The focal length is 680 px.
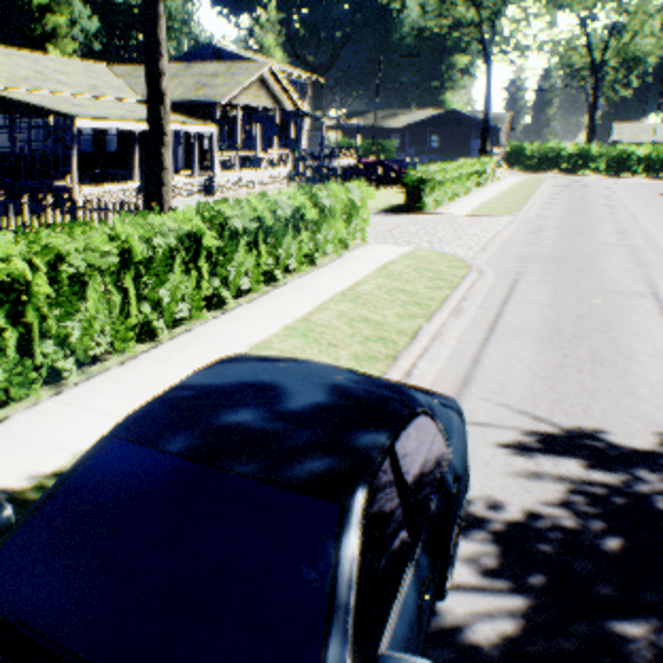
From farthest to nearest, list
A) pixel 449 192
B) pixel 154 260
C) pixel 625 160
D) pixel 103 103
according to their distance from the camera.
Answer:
1. pixel 625 160
2. pixel 449 192
3. pixel 103 103
4. pixel 154 260

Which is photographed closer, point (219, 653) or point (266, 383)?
point (219, 653)

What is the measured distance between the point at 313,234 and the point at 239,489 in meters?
13.1

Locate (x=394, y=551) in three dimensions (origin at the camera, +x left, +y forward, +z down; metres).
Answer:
(-0.26, 3.37, 1.02)

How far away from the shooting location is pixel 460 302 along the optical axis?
14045 mm

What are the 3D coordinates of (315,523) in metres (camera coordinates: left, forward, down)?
(0.09, 3.02, 0.82)

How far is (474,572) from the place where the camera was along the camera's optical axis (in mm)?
5408

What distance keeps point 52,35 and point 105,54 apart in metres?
10.5

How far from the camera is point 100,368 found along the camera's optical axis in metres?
8.31

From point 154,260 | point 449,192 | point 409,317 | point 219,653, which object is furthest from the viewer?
point 449,192

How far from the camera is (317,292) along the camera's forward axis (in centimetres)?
1351

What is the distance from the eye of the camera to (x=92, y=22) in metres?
62.5

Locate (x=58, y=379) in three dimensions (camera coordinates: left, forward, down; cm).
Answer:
(325, 766, 57)

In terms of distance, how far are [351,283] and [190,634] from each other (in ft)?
39.8

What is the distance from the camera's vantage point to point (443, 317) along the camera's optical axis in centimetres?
1241

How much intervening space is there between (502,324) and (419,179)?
1768 cm

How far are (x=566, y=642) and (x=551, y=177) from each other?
6570 cm

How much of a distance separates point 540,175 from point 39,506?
7152 cm

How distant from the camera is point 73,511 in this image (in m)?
3.05

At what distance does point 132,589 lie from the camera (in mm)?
2738

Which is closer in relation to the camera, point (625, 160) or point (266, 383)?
point (266, 383)

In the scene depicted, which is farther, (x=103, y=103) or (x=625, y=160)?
(x=625, y=160)

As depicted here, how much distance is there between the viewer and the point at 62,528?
9.75 ft
